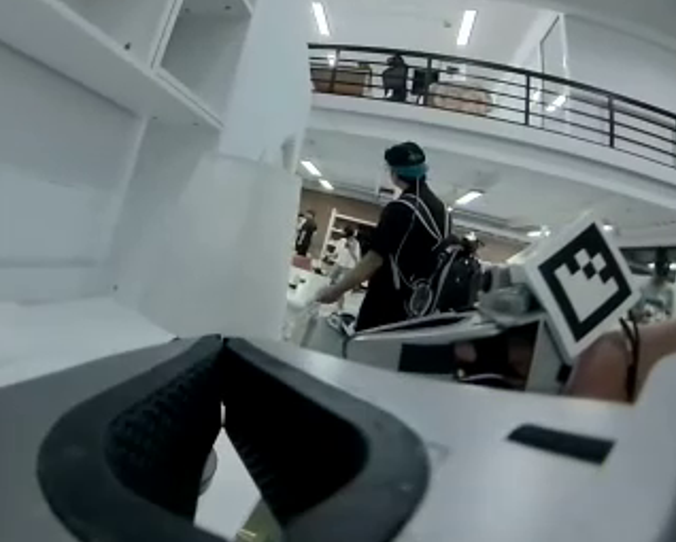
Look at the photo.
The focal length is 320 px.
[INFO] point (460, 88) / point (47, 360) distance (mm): 5322
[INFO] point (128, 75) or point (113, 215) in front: point (128, 75)
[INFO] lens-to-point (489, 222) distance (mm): 6222
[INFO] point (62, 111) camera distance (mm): 430
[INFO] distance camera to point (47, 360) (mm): 392
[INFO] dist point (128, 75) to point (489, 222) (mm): 6680
